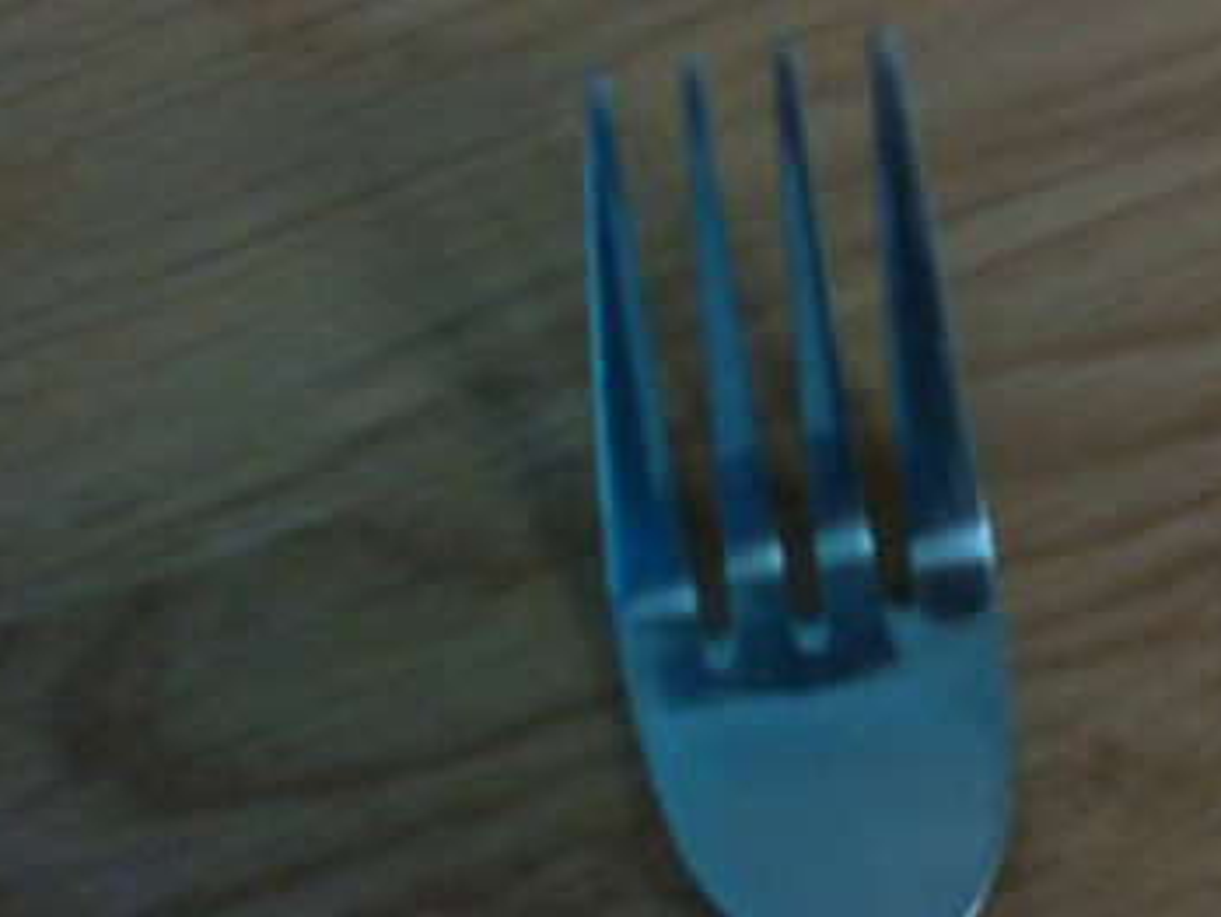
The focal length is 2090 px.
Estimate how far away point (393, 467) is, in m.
0.162
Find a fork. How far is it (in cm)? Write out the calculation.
Pixel: (809, 698)
Edge pixels: (645, 754), (1009, 710)
Span in pixels = sqrt((1009 - 645)^2 + (754 - 710)^2) = 367 px
True span: about 2.7 cm
Distance = focal length * true span / span in pixels = 2090 * 2.7 / 367 = 15.4 cm
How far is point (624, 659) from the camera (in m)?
0.156
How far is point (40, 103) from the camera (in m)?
0.169
